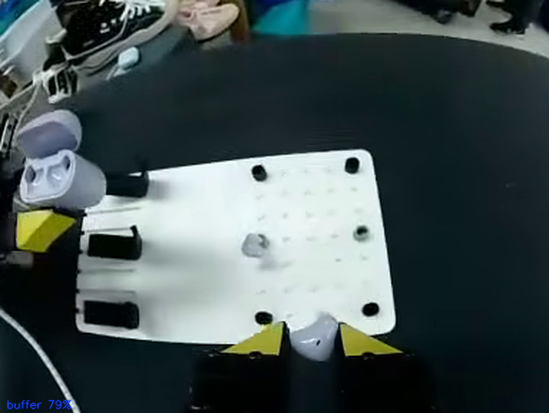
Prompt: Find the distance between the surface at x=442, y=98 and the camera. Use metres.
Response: Approx. 0.282 m

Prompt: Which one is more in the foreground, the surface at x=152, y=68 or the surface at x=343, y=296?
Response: The surface at x=343, y=296

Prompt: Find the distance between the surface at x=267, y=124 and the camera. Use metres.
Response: Approx. 0.297 m

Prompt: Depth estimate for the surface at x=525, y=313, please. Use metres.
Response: Approx. 0.189 m

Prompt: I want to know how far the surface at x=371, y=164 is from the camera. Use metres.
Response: Approx. 0.257 m

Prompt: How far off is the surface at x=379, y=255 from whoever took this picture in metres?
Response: Approx. 0.227 m

